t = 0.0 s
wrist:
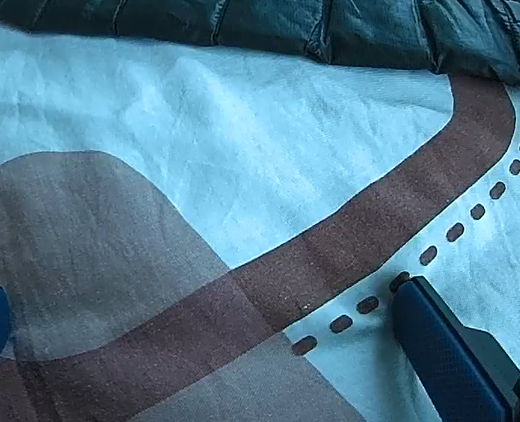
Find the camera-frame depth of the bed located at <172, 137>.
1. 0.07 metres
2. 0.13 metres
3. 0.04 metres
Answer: 2
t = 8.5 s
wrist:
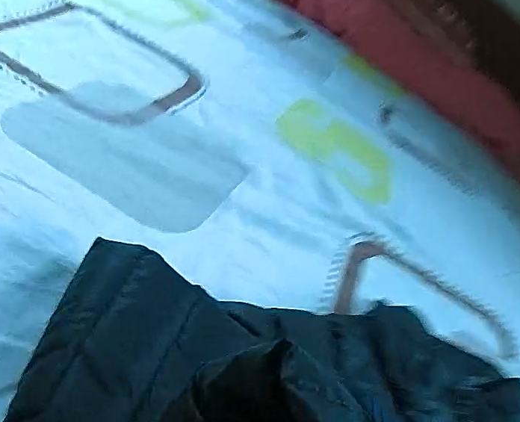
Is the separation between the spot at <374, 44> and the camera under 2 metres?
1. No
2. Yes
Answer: 2
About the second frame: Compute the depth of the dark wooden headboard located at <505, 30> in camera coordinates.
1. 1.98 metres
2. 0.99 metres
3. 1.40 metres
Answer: 3
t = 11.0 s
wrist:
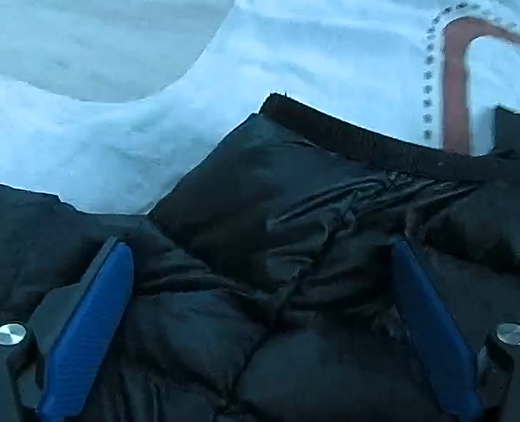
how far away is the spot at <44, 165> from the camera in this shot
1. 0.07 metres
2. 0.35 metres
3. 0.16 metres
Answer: 3
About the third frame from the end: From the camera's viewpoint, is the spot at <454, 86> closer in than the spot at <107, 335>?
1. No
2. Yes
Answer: 1
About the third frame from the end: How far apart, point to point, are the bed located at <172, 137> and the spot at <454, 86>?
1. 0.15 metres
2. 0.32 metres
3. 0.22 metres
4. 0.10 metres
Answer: 4
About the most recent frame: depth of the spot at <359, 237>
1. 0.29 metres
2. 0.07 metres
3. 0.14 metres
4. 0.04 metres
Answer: 3
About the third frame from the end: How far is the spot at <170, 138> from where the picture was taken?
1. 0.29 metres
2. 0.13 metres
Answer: 2
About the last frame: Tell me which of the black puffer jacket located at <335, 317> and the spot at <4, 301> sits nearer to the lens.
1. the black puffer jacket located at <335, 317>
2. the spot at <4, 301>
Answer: 2
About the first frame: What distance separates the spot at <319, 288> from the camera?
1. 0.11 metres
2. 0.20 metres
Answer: 1
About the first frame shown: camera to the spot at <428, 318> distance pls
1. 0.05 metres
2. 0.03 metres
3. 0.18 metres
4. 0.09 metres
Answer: 4
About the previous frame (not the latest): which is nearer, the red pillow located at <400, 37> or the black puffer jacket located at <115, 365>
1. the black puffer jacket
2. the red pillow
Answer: 1
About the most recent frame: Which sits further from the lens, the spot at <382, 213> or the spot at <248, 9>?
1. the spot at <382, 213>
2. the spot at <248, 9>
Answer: 2
